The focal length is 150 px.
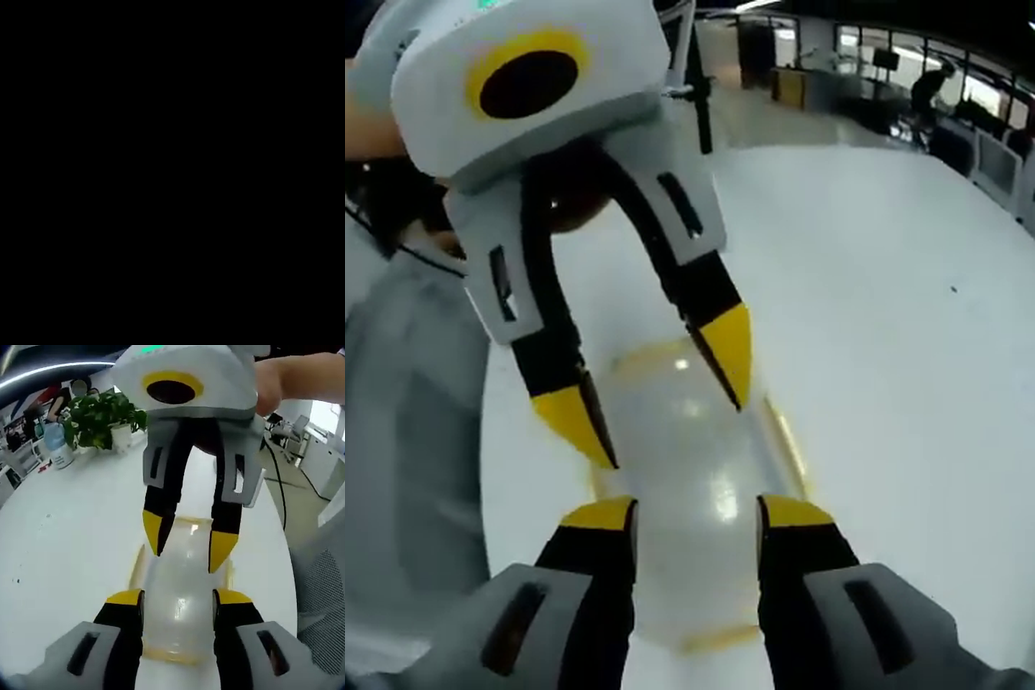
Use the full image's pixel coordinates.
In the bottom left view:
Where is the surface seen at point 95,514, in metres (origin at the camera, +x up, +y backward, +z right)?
(0.008, -0.332, -0.183)

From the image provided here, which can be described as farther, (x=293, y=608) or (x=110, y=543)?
(x=110, y=543)

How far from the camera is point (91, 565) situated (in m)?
0.24

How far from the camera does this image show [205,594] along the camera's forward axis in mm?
206

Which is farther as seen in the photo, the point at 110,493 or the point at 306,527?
the point at 306,527

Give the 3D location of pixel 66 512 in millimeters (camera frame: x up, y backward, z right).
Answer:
(13, -344, -293)

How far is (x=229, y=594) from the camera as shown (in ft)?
0.30

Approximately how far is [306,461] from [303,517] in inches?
58.33

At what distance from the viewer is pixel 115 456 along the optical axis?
1.735ft

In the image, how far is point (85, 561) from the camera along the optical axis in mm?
251

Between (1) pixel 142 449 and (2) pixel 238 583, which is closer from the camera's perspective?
(2) pixel 238 583

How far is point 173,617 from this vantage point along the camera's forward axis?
0.610 feet

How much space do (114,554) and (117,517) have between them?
9.1 centimetres

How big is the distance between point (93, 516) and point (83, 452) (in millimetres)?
517

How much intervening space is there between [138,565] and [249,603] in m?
0.20

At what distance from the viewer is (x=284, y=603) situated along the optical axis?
0.17 metres

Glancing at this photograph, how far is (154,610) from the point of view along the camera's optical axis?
19.4 cm

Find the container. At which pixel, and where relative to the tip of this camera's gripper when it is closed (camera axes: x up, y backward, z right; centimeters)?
(177,589), offset (-5.9, -9.2, -0.2)
